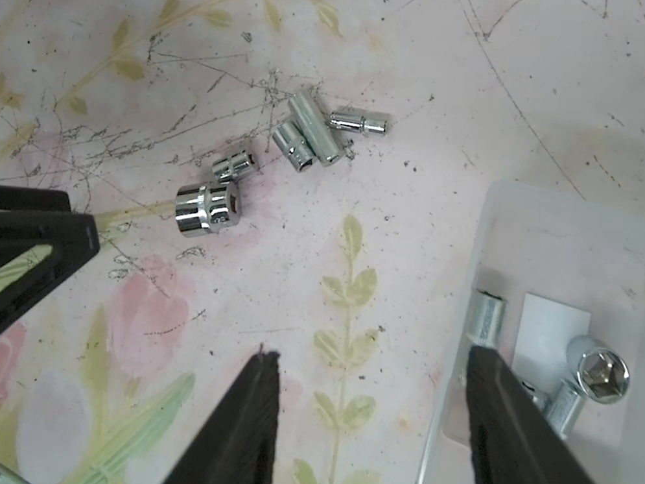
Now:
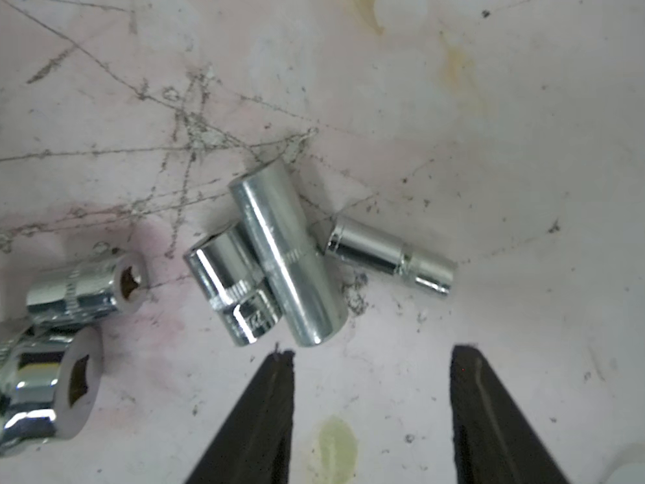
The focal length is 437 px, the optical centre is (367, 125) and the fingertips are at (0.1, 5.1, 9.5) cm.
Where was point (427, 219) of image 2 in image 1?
[374, 107]
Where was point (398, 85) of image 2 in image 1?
[353, 55]
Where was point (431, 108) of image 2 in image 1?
[368, 61]
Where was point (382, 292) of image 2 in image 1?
[360, 146]
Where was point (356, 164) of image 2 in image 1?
[340, 92]
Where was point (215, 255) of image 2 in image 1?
[284, 131]
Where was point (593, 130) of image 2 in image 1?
[437, 52]
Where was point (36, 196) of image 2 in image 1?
[211, 138]
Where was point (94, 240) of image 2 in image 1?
[235, 150]
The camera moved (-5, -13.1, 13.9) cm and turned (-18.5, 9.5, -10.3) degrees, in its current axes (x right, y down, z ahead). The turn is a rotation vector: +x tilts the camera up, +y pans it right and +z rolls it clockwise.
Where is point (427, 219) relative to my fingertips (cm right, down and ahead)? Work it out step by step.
In image 1: (374, 107)
Lens distortion: small
With the camera's turn undone = (374, 107) rotated by (18.5, -9.5, 10.3) degrees = (316, -47)
Disparity in y = -47 - 219 = -266 px
Pixels from centre = -47 - 125 = -172 px
Depth = (focal length * move down - pixels from centre * move ahead) / disparity = (437 * (-13.1) - (-172) * 13.9) / (-266) = (-5724.7 - (-2390.8)) / (-266) = -3333.9 / (-266) = 12.5 cm
Right of the camera ≈ 1.7 cm
Down from the camera ≈ 2.5 cm
Offset = (right, down, depth) - fingertips = (1.7, 2.5, 12.5) - (0.1, 5.1, 9.5) = (1.6, -2.6, 3.0) cm
Between the fingers? no
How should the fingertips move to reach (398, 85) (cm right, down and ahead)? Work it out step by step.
In image 1: (353, 55)
Lens distortion: small
With the camera's turn undone = (353, 55) rotated by (18.5, -9.5, 10.3) degrees = (302, -115)
Disparity in y = -115 - 85 = -200 px
Pixels from centre = -115 - 125 = -240 px
Depth = (focal length * move down - pixels from centre * move ahead) / disparity = (437 * (-13.1) - (-240) * 13.9) / (-200) = (-5724.7 - (-3336)) / (-200) = -2388.7 / (-200) = 11.9 cm
Right of the camera = (x - centre x) * depth / focal length = (398 - 367) * 11.9 / 437 = 0.8 cm
Down from the camera = (y - centre y) * depth / focal length = (85 - 125) * 11.9 / 437 = -1.1 cm
Offset = (right, down, depth) - fingertips = (0.8, -1.1, 11.9) - (0.1, 5.1, 9.5) = (0.7, -6.2, 2.4) cm
Between the fingers? no
